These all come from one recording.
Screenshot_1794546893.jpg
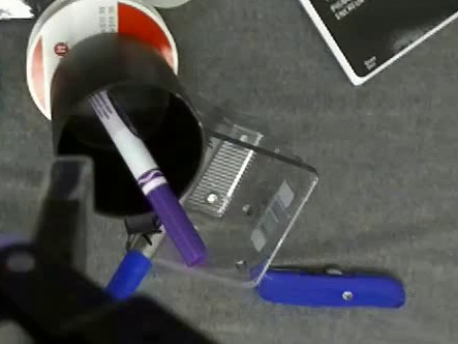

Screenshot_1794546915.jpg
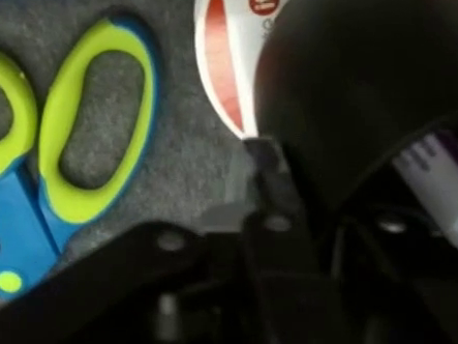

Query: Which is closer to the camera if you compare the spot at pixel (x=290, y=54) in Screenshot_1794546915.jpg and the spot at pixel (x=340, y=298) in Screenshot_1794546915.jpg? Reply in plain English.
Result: When the spot at pixel (x=290, y=54) in Screenshot_1794546915.jpg and the spot at pixel (x=340, y=298) in Screenshot_1794546915.jpg are compared by distance to the camera, the closer is the spot at pixel (x=340, y=298) in Screenshot_1794546915.jpg.
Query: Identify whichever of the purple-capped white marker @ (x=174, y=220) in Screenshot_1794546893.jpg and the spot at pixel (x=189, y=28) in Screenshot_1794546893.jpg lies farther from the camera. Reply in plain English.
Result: Given the purple-capped white marker @ (x=174, y=220) in Screenshot_1794546893.jpg and the spot at pixel (x=189, y=28) in Screenshot_1794546893.jpg, the farther one from the lens is the spot at pixel (x=189, y=28) in Screenshot_1794546893.jpg.
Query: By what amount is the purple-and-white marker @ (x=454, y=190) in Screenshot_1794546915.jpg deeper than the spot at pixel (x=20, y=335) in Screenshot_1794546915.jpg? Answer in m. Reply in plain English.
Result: The camera's distance to the purple-and-white marker @ (x=454, y=190) in Screenshot_1794546915.jpg is greater than its distance to the spot at pixel (x=20, y=335) in Screenshot_1794546915.jpg by 0.056 m.
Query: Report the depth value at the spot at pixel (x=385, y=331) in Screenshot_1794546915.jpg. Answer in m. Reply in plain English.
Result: The spot at pixel (x=385, y=331) in Screenshot_1794546915.jpg sits 0.118 m from the camera.
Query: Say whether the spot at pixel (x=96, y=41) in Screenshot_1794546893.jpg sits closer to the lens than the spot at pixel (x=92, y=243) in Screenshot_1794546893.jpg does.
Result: yes
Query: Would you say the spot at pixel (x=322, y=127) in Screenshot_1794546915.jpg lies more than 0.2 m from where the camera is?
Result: no
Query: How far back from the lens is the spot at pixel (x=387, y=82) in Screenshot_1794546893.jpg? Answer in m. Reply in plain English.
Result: In camera coordinates, the spot at pixel (x=387, y=82) in Screenshot_1794546893.jpg has a depth of 0.573 m.
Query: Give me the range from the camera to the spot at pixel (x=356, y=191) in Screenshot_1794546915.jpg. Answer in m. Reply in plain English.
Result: Along the camera's viewing axis, the spot at pixel (x=356, y=191) in Screenshot_1794546915.jpg is 0.139 m out.
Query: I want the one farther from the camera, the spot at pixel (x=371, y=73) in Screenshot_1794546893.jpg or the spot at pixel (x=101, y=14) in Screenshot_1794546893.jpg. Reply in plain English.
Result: From the camera's viewpoint, the farther of the spot at pixel (x=371, y=73) in Screenshot_1794546893.jpg and the spot at pixel (x=101, y=14) in Screenshot_1794546893.jpg is the spot at pixel (x=371, y=73) in Screenshot_1794546893.jpg.
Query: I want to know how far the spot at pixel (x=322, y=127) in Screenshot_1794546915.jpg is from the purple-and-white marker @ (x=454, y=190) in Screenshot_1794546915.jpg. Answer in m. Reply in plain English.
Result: In the real scene, the spot at pixel (x=322, y=127) in Screenshot_1794546915.jpg and the purple-and-white marker @ (x=454, y=190) in Screenshot_1794546915.jpg are separated by 0.028 m, point to point.
